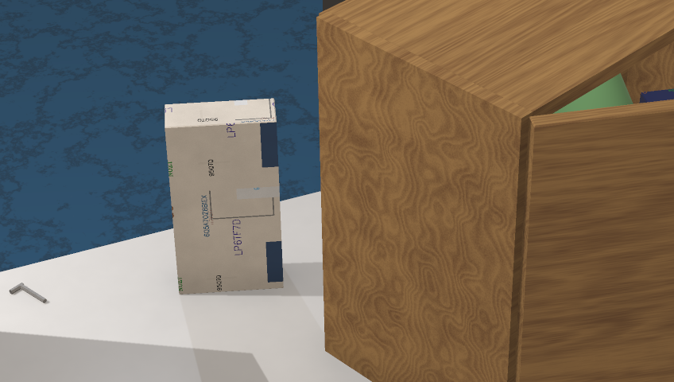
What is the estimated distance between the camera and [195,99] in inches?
134.77

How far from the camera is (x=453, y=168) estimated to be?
1.272 metres

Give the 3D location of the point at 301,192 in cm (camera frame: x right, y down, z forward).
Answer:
(-6.5, 0.2, 315.7)

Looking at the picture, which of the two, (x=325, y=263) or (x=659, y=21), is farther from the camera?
(x=325, y=263)

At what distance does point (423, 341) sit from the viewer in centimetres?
139.2

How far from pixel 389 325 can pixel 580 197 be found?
250 millimetres

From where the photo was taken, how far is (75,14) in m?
3.713

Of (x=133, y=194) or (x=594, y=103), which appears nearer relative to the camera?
(x=594, y=103)

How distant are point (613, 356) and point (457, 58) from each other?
10.32 inches

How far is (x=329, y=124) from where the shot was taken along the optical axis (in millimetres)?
1362

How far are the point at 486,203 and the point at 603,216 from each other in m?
0.085

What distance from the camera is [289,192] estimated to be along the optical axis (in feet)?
10.358

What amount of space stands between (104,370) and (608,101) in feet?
1.591

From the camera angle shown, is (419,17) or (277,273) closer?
(419,17)

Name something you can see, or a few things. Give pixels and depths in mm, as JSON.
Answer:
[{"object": "hex key", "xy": [28, 291], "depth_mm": 1575}]

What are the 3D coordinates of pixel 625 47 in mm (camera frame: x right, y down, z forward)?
(212, -105, 1272)

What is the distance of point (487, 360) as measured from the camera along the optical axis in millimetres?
1340

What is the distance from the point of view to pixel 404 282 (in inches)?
54.17
